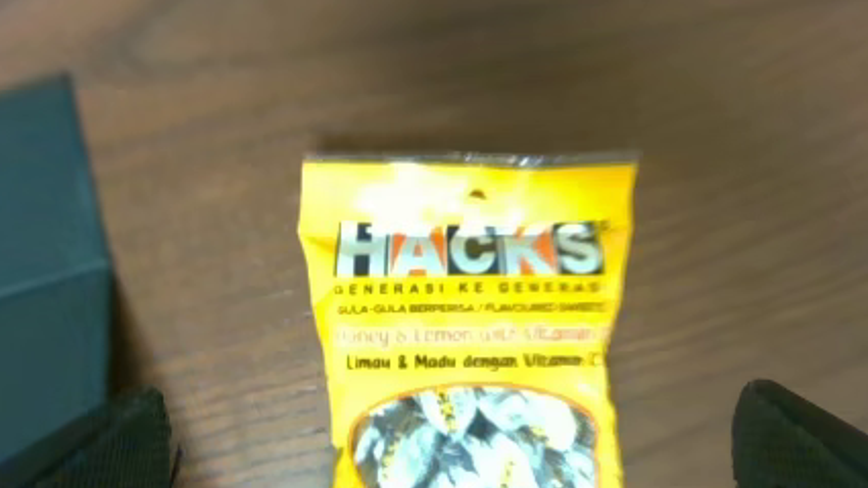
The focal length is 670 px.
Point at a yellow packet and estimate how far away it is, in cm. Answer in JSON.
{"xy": [468, 246], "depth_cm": 22.1}
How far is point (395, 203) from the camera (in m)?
0.226
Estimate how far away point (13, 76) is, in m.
0.257
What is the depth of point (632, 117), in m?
0.250
